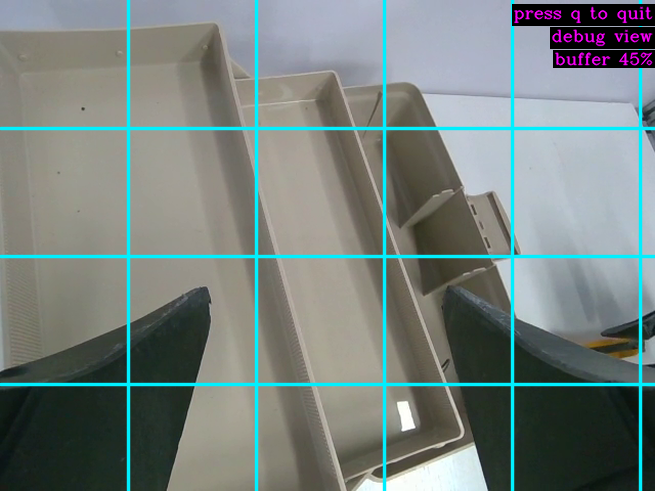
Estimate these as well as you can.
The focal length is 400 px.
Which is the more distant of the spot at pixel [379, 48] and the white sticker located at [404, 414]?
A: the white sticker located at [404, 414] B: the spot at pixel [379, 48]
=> B
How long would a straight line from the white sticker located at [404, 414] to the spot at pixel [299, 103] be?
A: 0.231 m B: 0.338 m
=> B
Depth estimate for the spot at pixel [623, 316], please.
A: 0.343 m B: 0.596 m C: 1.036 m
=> B
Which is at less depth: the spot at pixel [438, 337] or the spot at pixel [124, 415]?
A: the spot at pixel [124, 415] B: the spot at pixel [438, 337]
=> A
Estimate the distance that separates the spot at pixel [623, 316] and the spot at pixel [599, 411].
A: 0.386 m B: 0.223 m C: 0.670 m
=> C
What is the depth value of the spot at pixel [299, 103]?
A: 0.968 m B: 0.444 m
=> B
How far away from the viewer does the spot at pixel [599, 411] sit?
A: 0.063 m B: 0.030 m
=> A
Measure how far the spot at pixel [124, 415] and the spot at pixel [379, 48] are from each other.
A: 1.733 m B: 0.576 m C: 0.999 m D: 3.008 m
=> B
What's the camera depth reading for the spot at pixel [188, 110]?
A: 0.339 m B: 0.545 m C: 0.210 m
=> A
